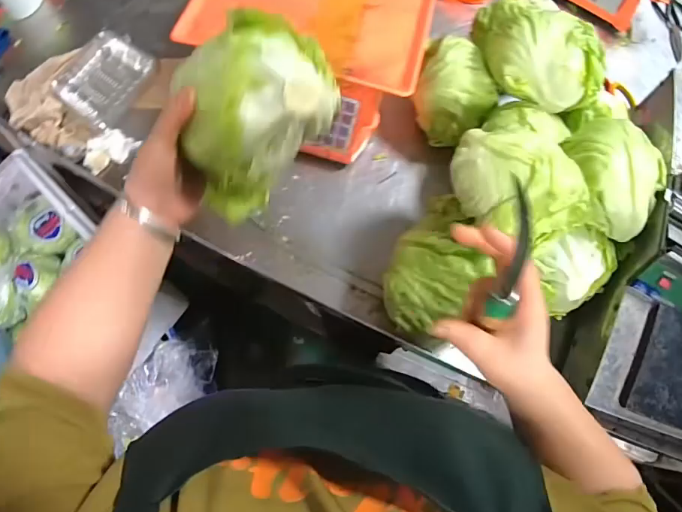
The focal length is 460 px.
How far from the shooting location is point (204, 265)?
1213 mm

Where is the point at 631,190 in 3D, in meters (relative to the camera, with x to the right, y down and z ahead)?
(0.311, -0.060, 0.416)

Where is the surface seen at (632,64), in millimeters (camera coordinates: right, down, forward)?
(554, -334, 677)

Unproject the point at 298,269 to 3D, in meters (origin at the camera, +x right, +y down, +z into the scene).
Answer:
(-0.051, 0.017, 0.554)

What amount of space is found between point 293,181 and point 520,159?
29.4 centimetres

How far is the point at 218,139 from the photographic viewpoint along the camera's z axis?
0.307m

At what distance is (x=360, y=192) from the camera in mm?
588

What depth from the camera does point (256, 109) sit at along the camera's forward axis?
0.301m

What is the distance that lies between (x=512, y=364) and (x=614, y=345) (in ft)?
0.724

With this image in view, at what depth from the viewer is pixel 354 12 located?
0.521 meters

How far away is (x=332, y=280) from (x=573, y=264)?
27.9 cm

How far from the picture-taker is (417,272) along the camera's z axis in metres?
0.463

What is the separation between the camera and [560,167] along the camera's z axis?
384 mm

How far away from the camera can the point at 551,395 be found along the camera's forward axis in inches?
12.57

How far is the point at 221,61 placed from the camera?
0.298m
